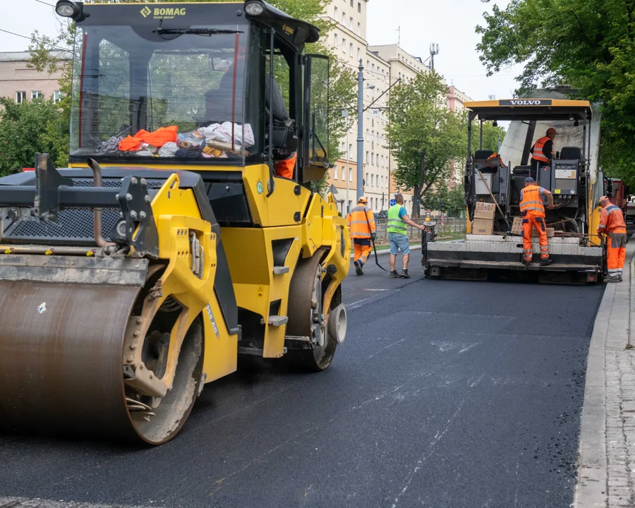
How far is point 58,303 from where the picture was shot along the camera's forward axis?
3.85m

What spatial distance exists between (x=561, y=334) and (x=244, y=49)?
5247 millimetres

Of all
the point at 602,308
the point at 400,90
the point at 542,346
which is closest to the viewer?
the point at 542,346

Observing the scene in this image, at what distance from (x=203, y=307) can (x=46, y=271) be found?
87 cm

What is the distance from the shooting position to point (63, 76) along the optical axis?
32688 mm

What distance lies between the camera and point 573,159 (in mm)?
14961

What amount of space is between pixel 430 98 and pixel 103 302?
4701cm

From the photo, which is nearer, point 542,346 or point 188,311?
point 188,311

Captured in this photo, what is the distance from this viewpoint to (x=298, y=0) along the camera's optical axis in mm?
33531

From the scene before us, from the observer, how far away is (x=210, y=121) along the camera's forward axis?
513 cm

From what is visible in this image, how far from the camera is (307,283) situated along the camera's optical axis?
599cm

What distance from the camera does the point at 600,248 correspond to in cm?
1370

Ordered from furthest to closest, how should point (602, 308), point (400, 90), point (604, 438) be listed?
point (400, 90)
point (602, 308)
point (604, 438)

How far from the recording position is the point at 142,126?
17.2 ft

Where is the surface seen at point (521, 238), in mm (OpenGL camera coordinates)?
(3541, 263, -14219)

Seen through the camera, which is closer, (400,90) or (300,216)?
(300,216)

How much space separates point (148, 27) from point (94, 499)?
3041 mm

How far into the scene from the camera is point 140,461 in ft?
13.4

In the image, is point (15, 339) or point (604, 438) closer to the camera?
point (15, 339)

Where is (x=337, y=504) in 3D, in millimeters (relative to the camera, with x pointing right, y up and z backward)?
(90, -1119, -3658)

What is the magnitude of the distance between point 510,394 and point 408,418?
1102 mm

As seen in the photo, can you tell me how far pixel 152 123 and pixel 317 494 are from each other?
2.67 m

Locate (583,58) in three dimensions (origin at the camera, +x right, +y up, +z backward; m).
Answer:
(6.38, 4.69, -19.66)
